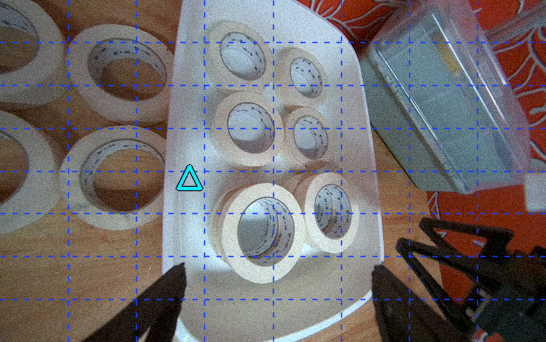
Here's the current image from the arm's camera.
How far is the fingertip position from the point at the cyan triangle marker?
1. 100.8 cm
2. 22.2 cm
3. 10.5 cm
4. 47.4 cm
2.
